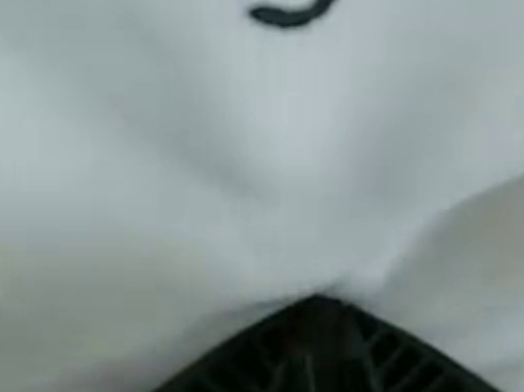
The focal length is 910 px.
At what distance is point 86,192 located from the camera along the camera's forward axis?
0.146 metres

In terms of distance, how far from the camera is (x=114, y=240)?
149 mm

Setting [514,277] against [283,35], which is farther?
[514,277]

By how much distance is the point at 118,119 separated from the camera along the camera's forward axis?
0.463 ft

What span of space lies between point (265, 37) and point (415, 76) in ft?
0.077

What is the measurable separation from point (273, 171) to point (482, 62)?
0.119 feet

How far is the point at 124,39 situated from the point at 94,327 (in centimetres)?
4.9

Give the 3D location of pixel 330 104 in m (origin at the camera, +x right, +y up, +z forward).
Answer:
(0.010, 0.014, 0.138)

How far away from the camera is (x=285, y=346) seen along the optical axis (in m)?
0.146

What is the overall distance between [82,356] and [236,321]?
2.6cm

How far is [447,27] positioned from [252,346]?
0.057 metres

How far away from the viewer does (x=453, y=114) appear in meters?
0.140

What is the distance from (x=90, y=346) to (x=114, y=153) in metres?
0.034

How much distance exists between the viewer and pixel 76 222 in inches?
5.81

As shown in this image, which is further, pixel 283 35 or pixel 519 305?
pixel 519 305

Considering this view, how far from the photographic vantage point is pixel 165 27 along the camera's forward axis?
13.2cm

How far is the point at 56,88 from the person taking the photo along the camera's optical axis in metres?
0.139

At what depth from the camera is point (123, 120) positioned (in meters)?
0.141

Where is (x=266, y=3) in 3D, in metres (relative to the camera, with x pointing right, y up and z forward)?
(0.001, 0.027, 0.130)

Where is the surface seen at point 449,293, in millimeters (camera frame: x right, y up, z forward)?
(32, -17, 157)
